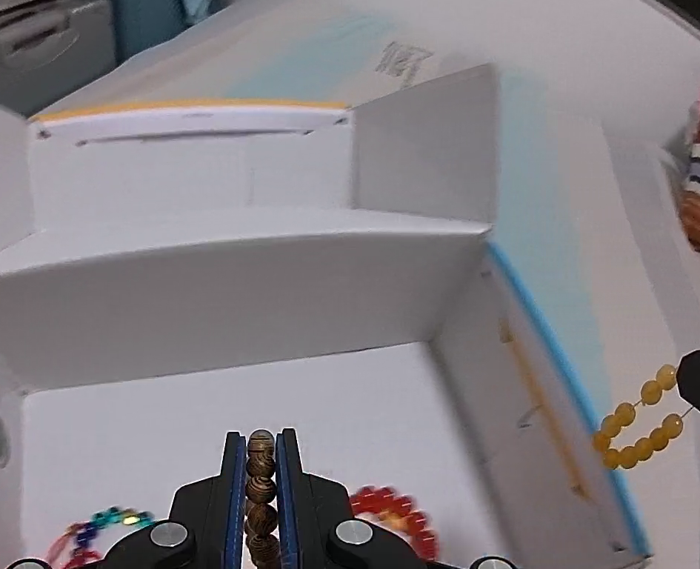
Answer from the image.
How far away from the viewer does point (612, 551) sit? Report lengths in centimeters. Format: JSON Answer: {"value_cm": 19.4}
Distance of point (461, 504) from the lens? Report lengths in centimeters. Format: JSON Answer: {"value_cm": 29.0}
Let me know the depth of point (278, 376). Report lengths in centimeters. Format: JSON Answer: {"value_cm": 32.5}
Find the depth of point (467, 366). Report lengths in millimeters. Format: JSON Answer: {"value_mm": 336}
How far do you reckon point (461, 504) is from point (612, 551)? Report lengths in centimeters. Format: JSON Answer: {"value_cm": 12.1}
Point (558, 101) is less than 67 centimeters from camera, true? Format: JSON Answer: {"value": false}
